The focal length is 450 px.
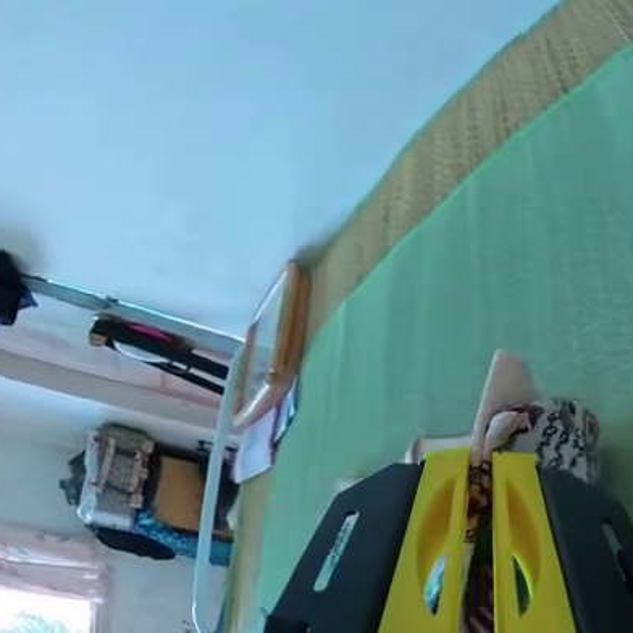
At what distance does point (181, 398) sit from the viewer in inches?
108.04

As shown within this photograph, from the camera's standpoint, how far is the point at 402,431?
529 millimetres

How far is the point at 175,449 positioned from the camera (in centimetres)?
309.0

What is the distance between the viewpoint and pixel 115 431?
2.855m

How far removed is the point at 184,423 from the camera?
2.715 meters

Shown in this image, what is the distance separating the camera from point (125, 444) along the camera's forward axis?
2.844m
